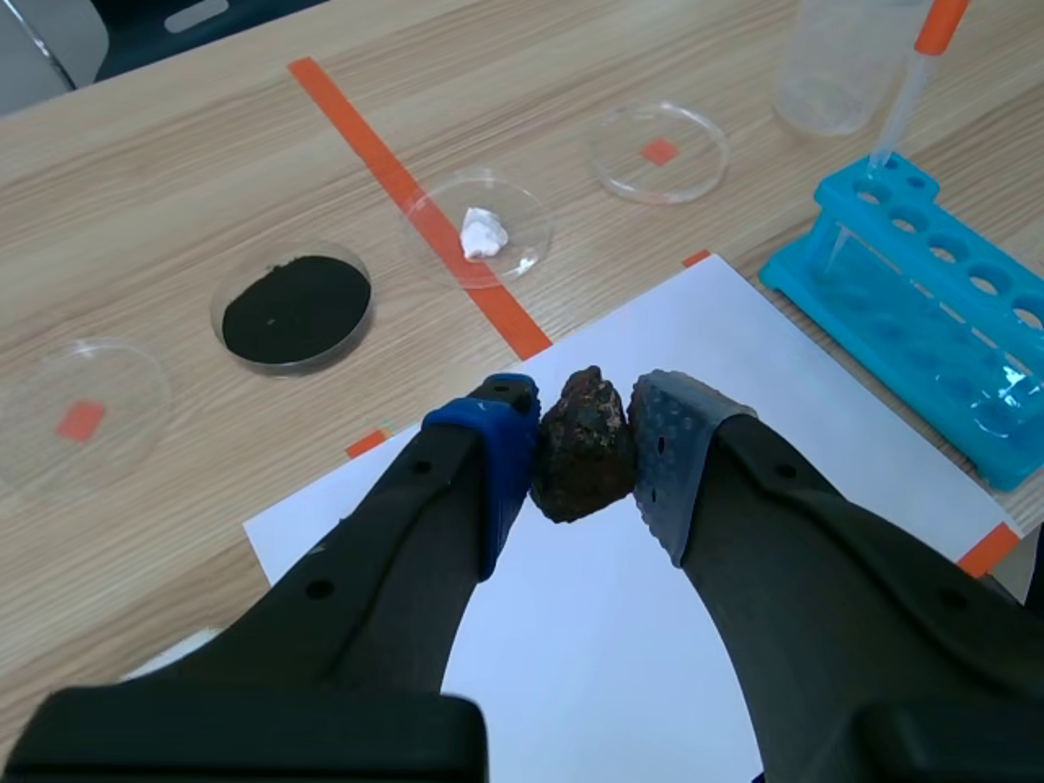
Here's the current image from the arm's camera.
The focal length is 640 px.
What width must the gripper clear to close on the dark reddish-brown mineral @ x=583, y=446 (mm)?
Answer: 21 millimeters
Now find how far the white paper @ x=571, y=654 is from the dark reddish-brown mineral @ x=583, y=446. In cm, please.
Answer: 16.7 centimeters
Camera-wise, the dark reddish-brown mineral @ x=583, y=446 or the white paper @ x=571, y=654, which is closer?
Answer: the dark reddish-brown mineral
